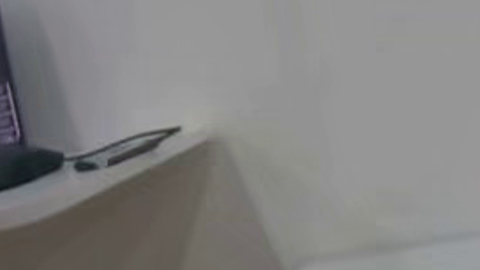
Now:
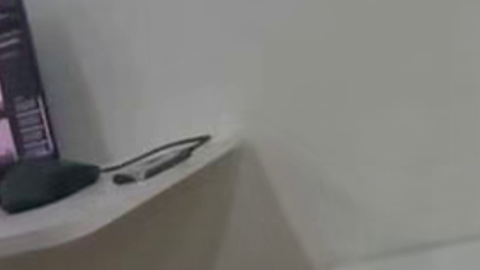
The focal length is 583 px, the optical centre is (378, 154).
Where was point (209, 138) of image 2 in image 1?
[178, 130]
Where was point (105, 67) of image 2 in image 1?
[76, 56]
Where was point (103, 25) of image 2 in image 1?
[76, 13]
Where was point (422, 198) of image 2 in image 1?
[393, 196]
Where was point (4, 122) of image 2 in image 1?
out of view
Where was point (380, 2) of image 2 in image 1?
out of view
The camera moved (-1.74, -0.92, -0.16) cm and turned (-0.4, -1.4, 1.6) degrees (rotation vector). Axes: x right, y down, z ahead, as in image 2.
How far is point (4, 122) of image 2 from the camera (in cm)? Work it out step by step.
Same point in image 1: out of view, so can't triangulate
Depth ~ 74.7 cm
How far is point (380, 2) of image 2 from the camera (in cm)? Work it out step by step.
Same point in image 1: out of view, so can't triangulate
Depth ~ 71.2 cm
